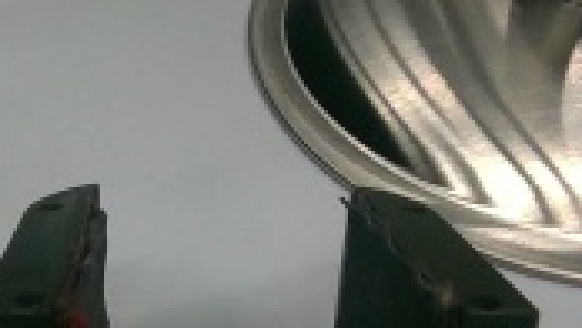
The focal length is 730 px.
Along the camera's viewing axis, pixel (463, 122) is 17.3 centimeters out.
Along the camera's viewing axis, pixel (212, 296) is 13.7 centimeters out.
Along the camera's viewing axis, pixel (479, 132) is 17.1 centimeters out.
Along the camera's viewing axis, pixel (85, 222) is 8.3 centimeters out.
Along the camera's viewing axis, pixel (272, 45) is 18.7 centimeters out.
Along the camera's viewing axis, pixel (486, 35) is 19.4 centimeters out.
